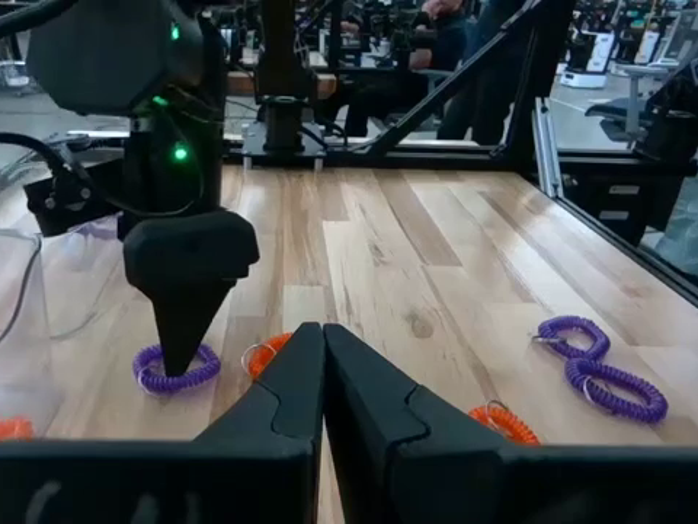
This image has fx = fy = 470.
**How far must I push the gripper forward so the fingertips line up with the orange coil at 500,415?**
~131 mm

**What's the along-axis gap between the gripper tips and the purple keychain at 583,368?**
~181 mm

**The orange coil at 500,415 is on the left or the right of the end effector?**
right

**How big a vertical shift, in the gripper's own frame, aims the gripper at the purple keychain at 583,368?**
down by 119 mm

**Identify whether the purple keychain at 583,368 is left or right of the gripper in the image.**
right

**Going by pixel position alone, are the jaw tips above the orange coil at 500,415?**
yes

